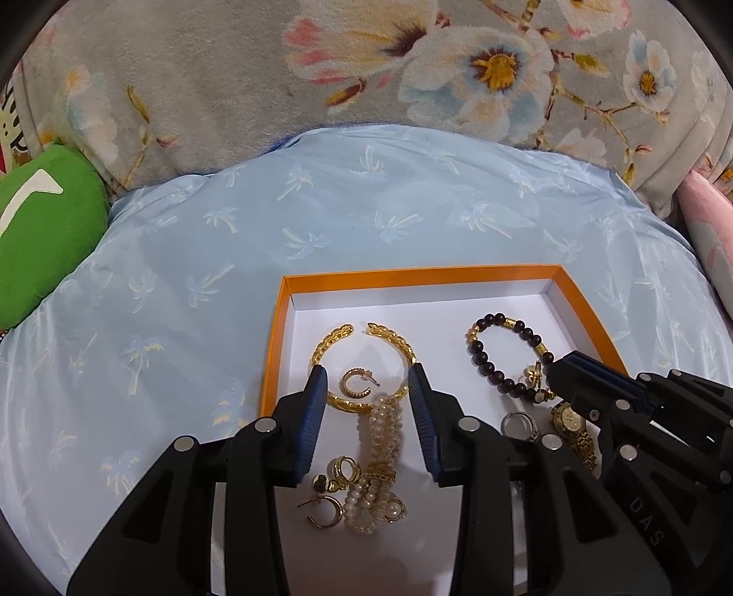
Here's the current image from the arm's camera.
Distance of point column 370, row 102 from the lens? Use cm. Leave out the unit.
29.7

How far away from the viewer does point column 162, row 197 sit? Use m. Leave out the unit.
0.285

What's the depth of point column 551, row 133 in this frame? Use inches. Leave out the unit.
12.3

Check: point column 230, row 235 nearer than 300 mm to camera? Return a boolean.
true

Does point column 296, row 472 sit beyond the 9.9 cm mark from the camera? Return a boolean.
false

